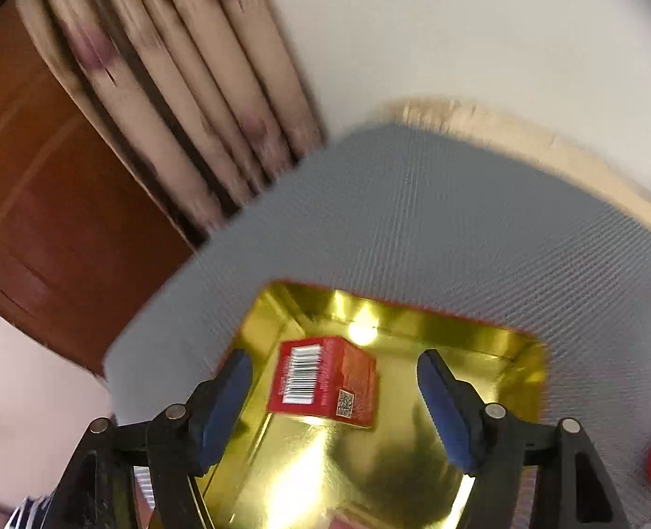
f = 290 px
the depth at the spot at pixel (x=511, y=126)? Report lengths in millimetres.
~270 millimetres
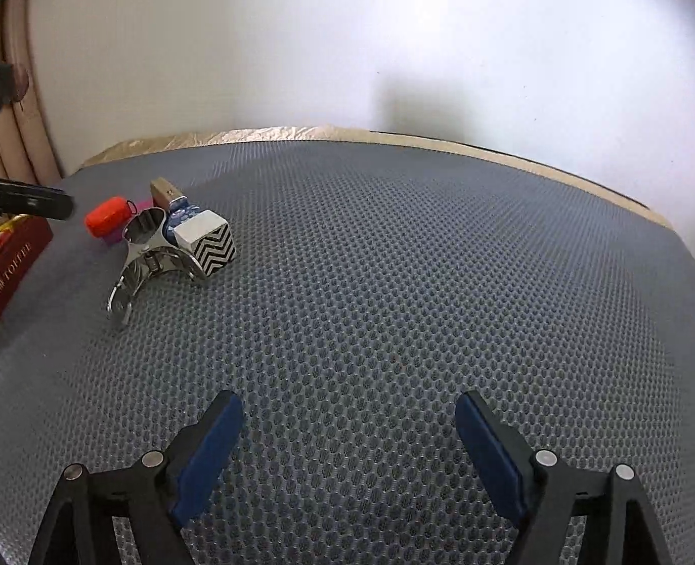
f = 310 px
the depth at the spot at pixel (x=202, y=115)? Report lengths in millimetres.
~546 millimetres
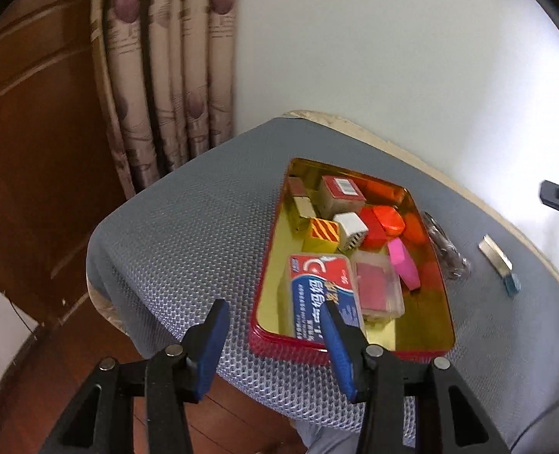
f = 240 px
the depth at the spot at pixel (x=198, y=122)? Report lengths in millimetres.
~684 millimetres
